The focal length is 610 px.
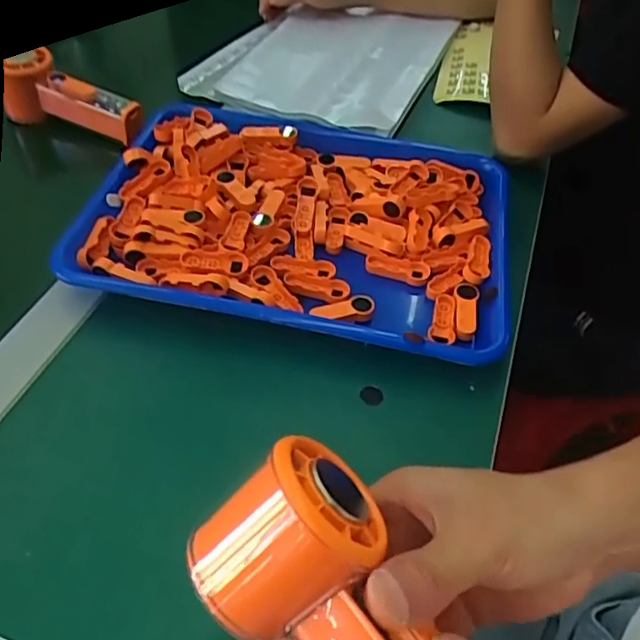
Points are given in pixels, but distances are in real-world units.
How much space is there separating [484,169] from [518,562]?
404 millimetres

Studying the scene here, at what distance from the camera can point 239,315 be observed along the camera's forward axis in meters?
0.416

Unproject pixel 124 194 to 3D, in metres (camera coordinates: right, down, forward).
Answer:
(-0.155, -0.100, 0.489)

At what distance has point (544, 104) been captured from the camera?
22.85 inches

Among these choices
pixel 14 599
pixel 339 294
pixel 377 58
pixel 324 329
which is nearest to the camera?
pixel 14 599

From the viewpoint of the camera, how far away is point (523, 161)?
579mm

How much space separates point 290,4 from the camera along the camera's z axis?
64.6 cm

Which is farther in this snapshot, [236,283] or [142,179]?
[142,179]

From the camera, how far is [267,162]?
0.524 metres

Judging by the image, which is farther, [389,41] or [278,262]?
[389,41]

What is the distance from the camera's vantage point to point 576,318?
733mm

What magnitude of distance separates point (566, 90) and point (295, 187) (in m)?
0.241

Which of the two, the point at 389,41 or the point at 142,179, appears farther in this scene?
the point at 389,41

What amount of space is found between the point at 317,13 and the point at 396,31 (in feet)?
0.401

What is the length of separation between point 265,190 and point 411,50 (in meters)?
0.345

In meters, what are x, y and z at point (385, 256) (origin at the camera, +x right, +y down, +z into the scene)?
(0.051, -0.049, 0.479)

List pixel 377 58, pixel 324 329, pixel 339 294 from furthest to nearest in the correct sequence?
pixel 377 58, pixel 339 294, pixel 324 329

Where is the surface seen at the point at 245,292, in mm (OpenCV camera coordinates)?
(-54, -20, 441)

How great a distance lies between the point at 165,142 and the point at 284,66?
0.867 ft

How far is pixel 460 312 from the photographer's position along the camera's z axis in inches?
17.47

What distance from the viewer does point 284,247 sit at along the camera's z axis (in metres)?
0.485

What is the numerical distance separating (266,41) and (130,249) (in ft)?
1.180

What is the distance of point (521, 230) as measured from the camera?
64.3cm
